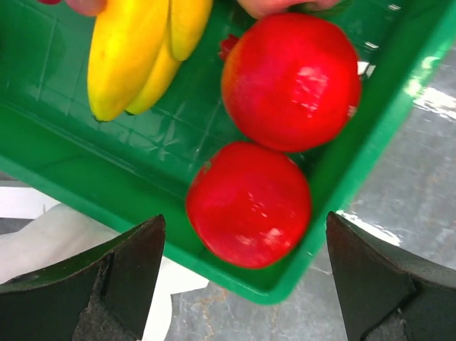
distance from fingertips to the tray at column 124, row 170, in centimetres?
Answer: 14.1 centimetres.
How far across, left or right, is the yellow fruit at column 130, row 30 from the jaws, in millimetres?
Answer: Left 59 millimetres.
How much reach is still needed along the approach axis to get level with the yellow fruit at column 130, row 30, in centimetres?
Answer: 7.7 centimetres.
